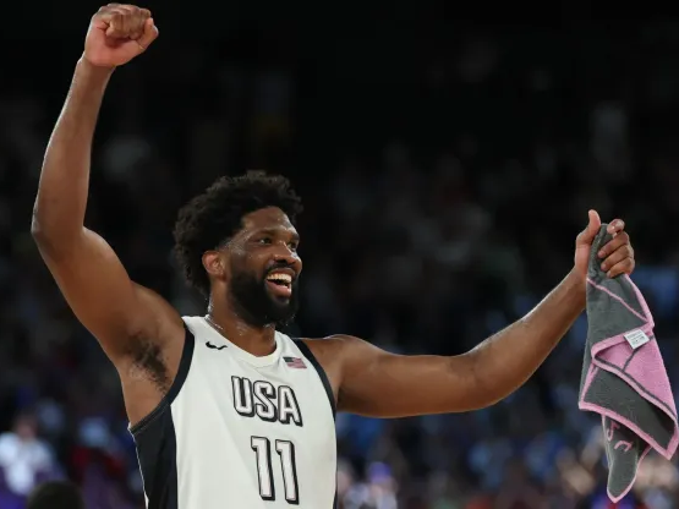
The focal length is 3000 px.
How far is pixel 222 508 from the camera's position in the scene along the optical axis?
7768 mm

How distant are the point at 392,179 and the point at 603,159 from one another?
1973mm

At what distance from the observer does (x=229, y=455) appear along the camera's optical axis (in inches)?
309

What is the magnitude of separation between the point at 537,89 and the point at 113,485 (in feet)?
33.9

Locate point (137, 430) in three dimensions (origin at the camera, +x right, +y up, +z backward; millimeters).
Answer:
(-531, -461, -7894)

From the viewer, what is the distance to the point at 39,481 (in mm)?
18825

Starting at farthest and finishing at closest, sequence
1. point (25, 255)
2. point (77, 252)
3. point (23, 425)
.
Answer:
point (25, 255)
point (23, 425)
point (77, 252)

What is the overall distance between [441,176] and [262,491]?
18.4 meters

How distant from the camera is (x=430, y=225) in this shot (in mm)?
24886

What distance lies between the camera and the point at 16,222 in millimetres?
23501

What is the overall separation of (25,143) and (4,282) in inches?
127

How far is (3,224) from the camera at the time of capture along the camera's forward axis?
23.3 m

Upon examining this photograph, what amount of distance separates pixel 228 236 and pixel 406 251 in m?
15.6

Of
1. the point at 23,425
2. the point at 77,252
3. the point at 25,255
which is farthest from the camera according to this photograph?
the point at 25,255

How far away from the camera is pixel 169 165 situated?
2574 cm

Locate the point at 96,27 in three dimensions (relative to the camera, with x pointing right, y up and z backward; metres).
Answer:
(-0.59, 0.55, -7.33)

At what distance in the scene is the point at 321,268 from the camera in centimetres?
2394

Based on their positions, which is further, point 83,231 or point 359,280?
point 359,280

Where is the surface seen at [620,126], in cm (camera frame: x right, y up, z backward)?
(257, 117, -2742)

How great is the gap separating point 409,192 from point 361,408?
55.5 feet

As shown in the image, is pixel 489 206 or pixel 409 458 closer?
pixel 409 458

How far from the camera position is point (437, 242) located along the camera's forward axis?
80.5 ft

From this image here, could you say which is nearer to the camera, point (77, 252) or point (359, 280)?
point (77, 252)
